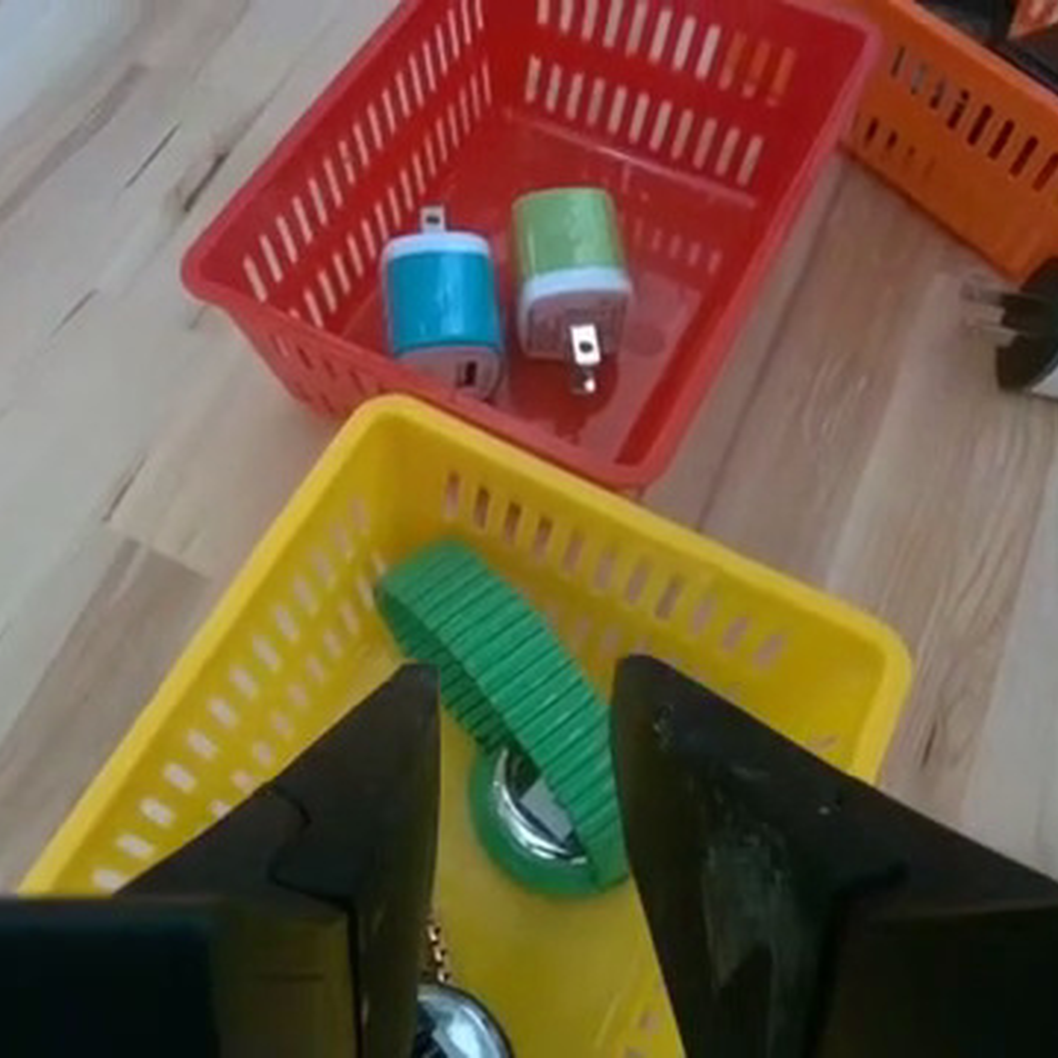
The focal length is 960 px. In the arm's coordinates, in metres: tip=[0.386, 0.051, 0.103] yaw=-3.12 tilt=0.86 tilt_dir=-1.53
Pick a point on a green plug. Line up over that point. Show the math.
Green plug: at (574, 271)
Spot straight below the gripper: (508, 869)
Gap right in the image ≈ 0.020 m
Gap up in the image ≈ 0.136 m
Image right, in the arm's axes = (cos(yaw), sin(yaw)) = (cos(-3.12), sin(-3.12)) = (-1.000, -0.022)
Image up, in the arm's axes = (-sin(yaw), cos(yaw)) = (0.022, -1.000)
Move = gap right × image right + gap up × image up = 0.020 × (-1.000, -0.022) + 0.136 × (0.022, -1.000) = (-0.017, -0.136) m
New position = tip + move = (0.386, 0.051) + (-0.017, -0.136) = (0.369, -0.085) m
Length of the move = √((-0.017)² + (-0.136)²) = 0.137 m
Already lined up (within 0.02 m)? 0.137 ≥ 0.02, so no
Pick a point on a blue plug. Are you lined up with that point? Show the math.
Blue plug: at (442, 304)
Spot straight below the gripper: (508, 869)
Gap right in the image ≈ -0.013 m
Gap up in the image ≈ 0.126 m
Image right, in the arm's axes = (cos(yaw), sin(yaw)) = (cos(-3.12), sin(-3.12)) = (-1.000, -0.022)
Image up, in the arm's axes = (-sin(yaw), cos(yaw)) = (0.022, -1.000)
Move = gap right × image right + gap up × image up = -0.013 × (-1.000, -0.022) + 0.126 × (0.022, -1.000) = (0.016, -0.126) m
New position = tip + move = (0.386, 0.051) + (0.016, -0.126) = (0.402, -0.075) m
Length of the move = √(0.016² + (-0.126)²) = 0.127 m
Lined up (within 0.02 m)? 0.127 ≥ 0.02, so no
